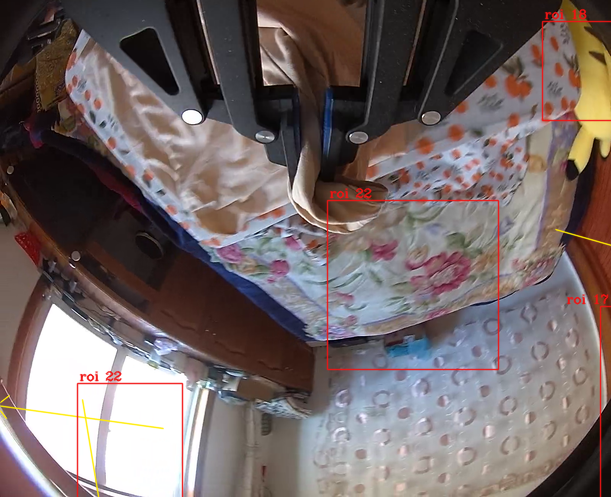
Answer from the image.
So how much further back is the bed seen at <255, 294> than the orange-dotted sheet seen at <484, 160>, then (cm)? 59 cm farther.
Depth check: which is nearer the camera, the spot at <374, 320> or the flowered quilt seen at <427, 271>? Going with the flowered quilt seen at <427, 271>.
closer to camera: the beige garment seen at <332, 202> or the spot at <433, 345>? It looks like the beige garment seen at <332, 202> is nearer.
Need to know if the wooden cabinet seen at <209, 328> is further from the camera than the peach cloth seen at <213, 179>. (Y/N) Y
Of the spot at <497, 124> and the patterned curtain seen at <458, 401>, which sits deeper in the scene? I'd go with the patterned curtain seen at <458, 401>.
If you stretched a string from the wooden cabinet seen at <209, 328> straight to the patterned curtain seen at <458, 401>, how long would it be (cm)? Close to 165 cm.
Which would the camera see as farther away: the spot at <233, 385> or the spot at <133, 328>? The spot at <233, 385> is the farther one.
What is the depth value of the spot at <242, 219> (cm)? I'd estimate 33 cm.
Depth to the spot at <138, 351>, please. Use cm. Estimated at 106 cm.
